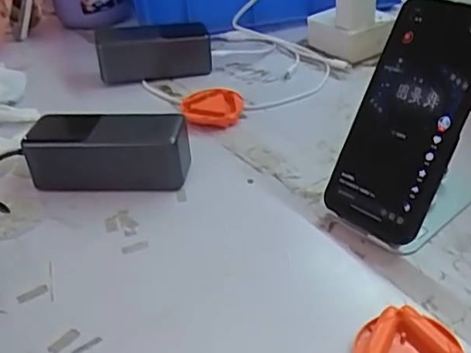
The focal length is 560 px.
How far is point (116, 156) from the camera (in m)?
0.461
